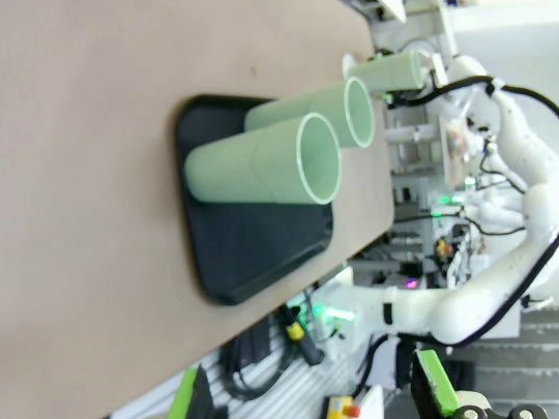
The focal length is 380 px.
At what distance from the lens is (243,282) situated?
0.49 metres

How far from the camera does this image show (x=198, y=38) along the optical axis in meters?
0.44

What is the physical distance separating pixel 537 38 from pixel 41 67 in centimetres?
428.2

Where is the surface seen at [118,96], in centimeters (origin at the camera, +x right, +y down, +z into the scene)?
(-16.2, -11.6, 34.8)

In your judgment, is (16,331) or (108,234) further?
(108,234)

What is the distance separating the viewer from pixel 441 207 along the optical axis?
7.177ft

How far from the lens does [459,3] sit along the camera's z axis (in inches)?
121.36

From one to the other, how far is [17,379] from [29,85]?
0.25 meters

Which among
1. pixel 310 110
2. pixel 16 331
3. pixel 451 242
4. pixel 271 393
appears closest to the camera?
pixel 16 331

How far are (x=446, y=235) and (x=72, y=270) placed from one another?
2.28 metres

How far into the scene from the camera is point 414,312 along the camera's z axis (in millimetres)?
823

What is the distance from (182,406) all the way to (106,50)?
1.143 ft

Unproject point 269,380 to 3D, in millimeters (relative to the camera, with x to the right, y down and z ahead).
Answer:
(-22, 368, 758)

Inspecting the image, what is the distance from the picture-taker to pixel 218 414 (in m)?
0.61

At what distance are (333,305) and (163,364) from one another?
63.2cm

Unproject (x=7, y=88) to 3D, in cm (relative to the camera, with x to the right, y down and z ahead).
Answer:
(-23.0, -10.6, 25.0)

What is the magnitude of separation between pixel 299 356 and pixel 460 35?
3.64 meters

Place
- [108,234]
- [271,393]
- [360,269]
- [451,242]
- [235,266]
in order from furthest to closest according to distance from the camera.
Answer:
[360,269], [451,242], [271,393], [235,266], [108,234]

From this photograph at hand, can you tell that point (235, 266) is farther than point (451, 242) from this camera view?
No

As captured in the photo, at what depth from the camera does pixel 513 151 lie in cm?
79.1

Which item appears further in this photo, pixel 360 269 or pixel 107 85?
pixel 360 269

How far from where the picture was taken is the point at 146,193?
376mm

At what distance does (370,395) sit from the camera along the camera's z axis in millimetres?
1073
